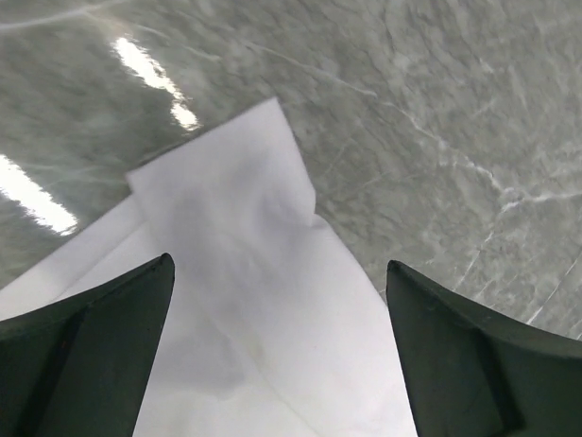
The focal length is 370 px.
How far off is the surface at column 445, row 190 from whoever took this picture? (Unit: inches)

11.6in

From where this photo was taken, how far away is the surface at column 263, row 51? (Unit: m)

0.217m

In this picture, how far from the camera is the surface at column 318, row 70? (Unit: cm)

23.1cm

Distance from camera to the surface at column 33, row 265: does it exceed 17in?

nope

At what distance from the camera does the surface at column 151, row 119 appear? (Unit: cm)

20.6cm

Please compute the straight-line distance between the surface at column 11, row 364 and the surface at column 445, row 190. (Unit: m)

0.291m

